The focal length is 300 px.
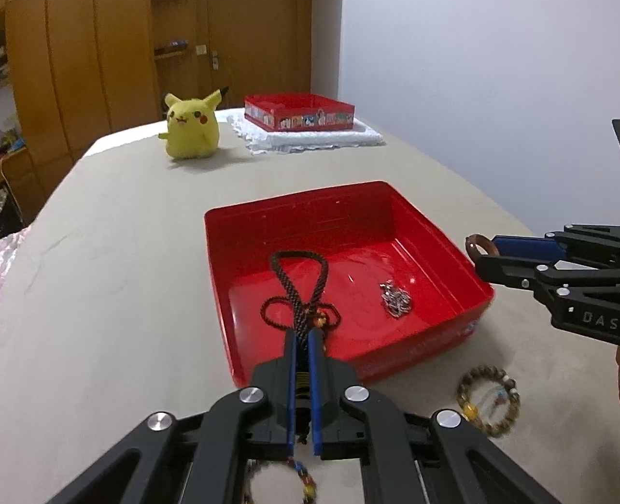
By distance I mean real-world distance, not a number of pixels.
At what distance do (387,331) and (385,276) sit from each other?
0.08m

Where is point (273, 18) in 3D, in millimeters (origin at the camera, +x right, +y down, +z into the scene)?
(-303, -2038, 1982)

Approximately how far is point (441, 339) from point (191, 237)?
345mm

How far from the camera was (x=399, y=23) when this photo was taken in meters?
1.21

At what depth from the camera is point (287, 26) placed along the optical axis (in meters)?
2.07

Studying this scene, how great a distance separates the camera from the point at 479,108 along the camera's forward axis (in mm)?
994

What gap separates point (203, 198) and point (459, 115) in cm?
118.5

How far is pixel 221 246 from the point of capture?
35.5 cm

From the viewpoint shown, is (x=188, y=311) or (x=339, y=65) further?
(x=339, y=65)

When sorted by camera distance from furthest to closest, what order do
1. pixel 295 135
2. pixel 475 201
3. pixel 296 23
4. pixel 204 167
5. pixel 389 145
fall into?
pixel 296 23
pixel 389 145
pixel 295 135
pixel 204 167
pixel 475 201

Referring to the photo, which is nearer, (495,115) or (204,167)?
(204,167)

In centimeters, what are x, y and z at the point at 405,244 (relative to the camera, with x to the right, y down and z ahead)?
(13.1, -1.0, 39.1)

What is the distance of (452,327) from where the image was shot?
0.783 ft

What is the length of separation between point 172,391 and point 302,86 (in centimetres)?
284.7

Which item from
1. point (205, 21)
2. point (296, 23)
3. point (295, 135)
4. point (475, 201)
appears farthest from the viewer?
point (296, 23)

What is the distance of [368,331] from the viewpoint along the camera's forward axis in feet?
0.96

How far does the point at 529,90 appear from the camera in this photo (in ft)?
2.41

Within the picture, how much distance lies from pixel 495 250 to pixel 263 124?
26.49 inches

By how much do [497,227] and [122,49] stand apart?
213.4cm

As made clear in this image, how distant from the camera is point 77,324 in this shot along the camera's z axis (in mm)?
270

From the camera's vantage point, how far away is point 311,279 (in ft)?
1.15

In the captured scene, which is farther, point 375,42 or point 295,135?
point 375,42

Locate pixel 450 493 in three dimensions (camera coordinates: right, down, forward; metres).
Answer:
(0.029, 0.049, 0.040)
